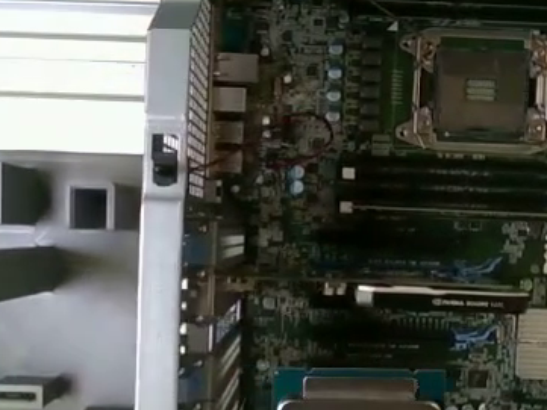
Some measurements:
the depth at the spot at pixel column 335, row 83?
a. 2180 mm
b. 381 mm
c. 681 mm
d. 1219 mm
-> b. 381 mm
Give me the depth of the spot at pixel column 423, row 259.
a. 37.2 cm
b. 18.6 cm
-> a. 37.2 cm
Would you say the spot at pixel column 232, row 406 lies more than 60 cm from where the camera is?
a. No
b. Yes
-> a. No
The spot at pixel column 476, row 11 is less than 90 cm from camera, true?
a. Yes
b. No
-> a. Yes
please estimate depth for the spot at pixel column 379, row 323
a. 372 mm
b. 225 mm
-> a. 372 mm
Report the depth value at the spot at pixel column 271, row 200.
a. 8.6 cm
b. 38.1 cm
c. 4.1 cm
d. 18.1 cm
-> b. 38.1 cm
